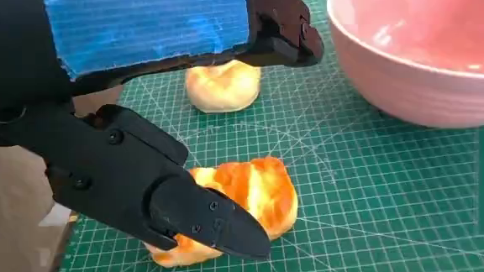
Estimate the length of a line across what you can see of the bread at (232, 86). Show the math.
Physical size ≈ 7.3 cm
Endpoints: (186, 86), (259, 86)
Apparent size = 259 − 186 = 73 px
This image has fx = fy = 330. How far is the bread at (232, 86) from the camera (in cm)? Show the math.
Distance = focal length × physical size ÷ apparent size = 330 × 7.3 ÷ 73 = 33.0 cm
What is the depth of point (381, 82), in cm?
23.8
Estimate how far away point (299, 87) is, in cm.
35.1
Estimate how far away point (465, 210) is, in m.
0.232
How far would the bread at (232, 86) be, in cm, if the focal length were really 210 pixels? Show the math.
Distance = focal length × physical size ÷ apparent size = 210 × 7.3 ÷ 73 = 21.0 cm
